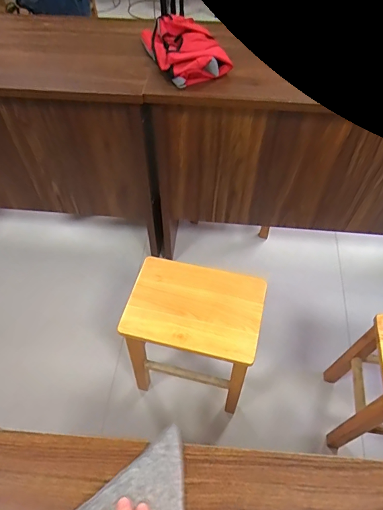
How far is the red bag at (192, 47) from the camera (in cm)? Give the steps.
Opposite edges: (158, 16), (211, 80)
Actual size ≈ 21.4 cm
Size in pixels = √((211 − 158)² + (80 − 16)²) = 83 px
Focal length ≈ 390 px
Distance from the camera = focal length × actual size / size in pixels = 390 × 21.4 / 83 = 100.6 cm
